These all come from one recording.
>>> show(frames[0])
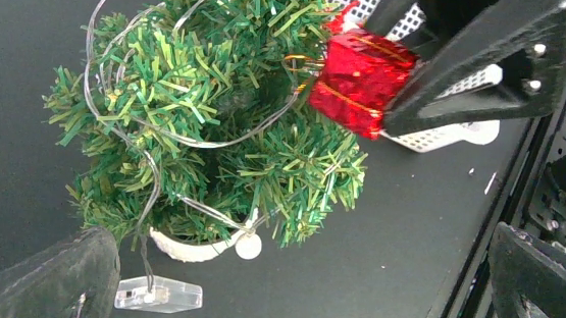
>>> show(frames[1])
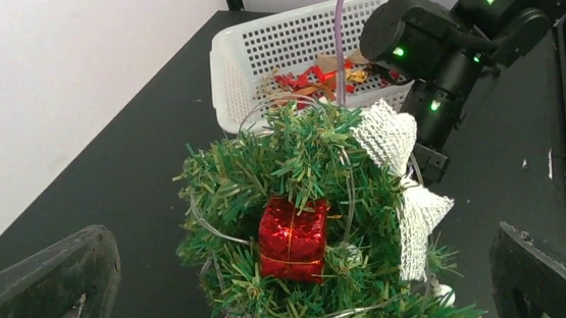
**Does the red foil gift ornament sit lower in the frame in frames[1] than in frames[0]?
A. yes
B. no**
A.

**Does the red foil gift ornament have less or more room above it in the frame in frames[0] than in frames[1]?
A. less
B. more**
A.

